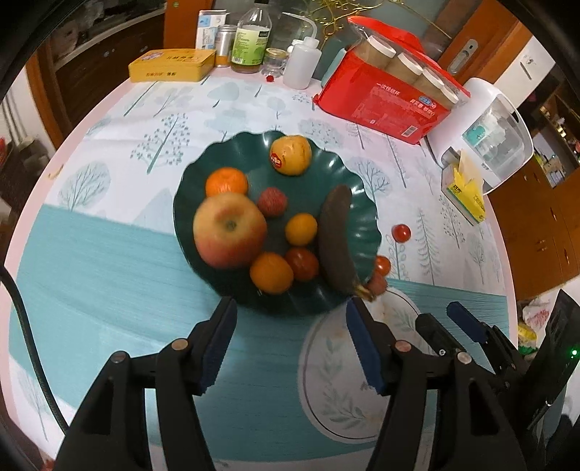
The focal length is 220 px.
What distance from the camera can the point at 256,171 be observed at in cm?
27.3

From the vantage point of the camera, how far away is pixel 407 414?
0.043 meters

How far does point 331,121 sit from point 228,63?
0.292 meters

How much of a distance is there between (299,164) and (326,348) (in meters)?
0.209

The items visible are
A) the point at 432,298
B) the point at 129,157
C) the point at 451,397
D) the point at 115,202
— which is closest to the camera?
the point at 451,397

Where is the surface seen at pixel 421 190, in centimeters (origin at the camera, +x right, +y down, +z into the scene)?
(27.0, -11.4, 38.6)

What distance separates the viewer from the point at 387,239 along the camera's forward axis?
30.1cm

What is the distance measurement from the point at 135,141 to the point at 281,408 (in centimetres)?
39.3

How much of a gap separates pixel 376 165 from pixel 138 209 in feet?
1.250

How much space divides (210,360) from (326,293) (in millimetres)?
162

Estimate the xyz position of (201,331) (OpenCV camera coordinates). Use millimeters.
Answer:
(-38, 37, 86)

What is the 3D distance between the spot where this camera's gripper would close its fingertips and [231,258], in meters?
0.073

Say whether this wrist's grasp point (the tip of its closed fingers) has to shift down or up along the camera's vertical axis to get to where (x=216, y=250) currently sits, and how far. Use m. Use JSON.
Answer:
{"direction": "up", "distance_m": 0.031}

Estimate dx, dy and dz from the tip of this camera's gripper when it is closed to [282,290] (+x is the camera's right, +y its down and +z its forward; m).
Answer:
(-0.005, 0.004, 0.065)

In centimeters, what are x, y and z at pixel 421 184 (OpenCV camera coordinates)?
(27.5, -12.7, 39.3)

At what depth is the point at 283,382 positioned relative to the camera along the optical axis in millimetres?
192

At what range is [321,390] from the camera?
0.197 meters

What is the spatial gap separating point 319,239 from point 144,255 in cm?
18.7

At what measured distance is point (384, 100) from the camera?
334 millimetres

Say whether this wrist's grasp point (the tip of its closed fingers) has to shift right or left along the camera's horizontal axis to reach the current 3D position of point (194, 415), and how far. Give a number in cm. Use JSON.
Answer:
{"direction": "left", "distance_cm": 2.7}

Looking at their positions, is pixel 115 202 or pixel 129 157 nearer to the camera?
pixel 115 202

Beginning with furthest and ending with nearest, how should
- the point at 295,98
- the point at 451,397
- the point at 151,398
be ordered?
the point at 295,98 > the point at 151,398 > the point at 451,397

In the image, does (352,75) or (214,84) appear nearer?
(352,75)

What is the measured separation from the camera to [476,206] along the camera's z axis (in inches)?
14.79

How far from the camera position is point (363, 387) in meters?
0.208

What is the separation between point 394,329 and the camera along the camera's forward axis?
0.815 feet
